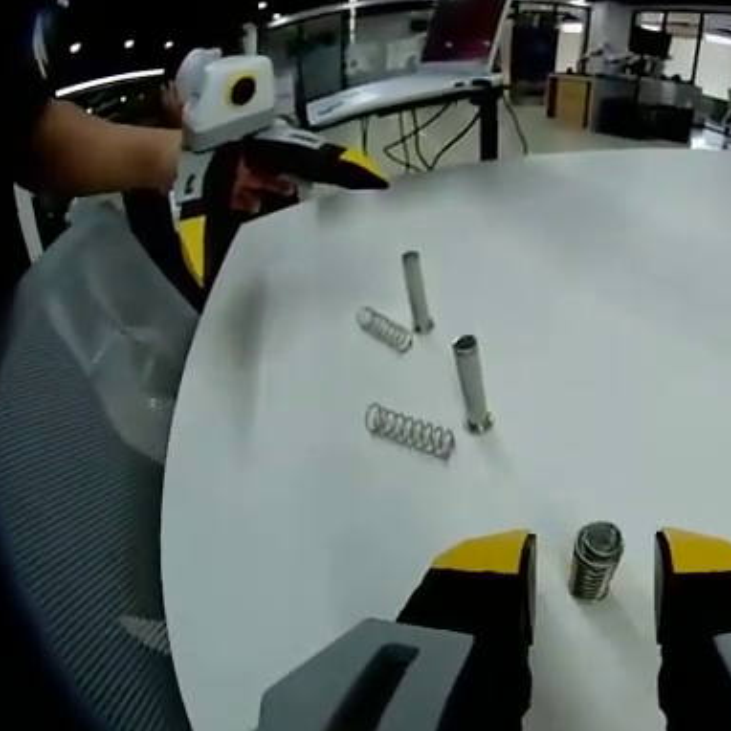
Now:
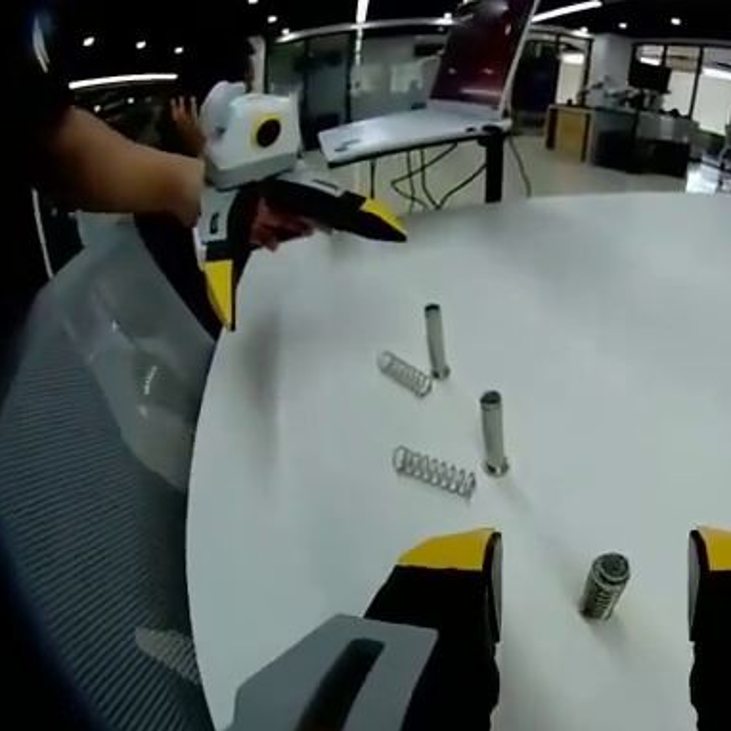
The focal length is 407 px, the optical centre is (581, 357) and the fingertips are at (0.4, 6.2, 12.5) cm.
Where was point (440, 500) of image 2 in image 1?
[416, 463]
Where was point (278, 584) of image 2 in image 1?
[253, 558]
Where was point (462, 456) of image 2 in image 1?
[441, 414]
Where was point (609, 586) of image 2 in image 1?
[598, 563]
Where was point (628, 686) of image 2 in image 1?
[631, 676]
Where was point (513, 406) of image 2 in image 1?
[499, 359]
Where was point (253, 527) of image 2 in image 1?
[229, 496]
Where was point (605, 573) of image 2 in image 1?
[592, 547]
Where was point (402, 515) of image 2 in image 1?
[380, 483]
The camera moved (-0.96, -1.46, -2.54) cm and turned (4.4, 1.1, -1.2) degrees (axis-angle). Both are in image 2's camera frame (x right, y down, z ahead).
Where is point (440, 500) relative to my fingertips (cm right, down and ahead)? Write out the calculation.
Same point in image 1: (416, 463)
Lens distortion: large, but it mostly cancels out here
Corrected for the turn = (416, 463) rotated by (-4.4, -1.1, 1.2) degrees = (400, 494)
Parallax in x = 400 − 440 = -40 px
Pixels from centre = 400 − 581 = -181 px
Depth = (focal length × move right − pixels from centre × move ahead) ÷ parallax = (407 × (-0.96) − (-181) × (-2.54)) ÷ (-40) = (-390.72 − 459.74) ÷ (-40) = -850.46 ÷ (-40) = 21.3 cm
Right of the camera ≈ -8.1 cm
Down from the camera ≈ 8.2 cm
Offset = (right, down, depth) − fingertips = (-8.1, 8.2, 21.3) − (0.4, 6.2, 12.5) = (-8.5, 2.0, 8.8) cm
Is that point where the fingertips would close? no
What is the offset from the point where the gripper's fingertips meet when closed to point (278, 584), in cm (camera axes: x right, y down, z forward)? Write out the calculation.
Same point in image 1: (253, 558)
Lens distortion: too large to triangulate
Depth by eye ≈ 14.6 cm
Right of the camera ≈ -16.3 cm
Down from the camera ≈ 12.2 cm
Offset = (right, down, depth) − fingertips = (-16.3, 12.2, 14.6) − (0.4, 6.2, 12.5) = (-16.7, 6.0, 2.1) cm
Is that point where the fingertips would close? no
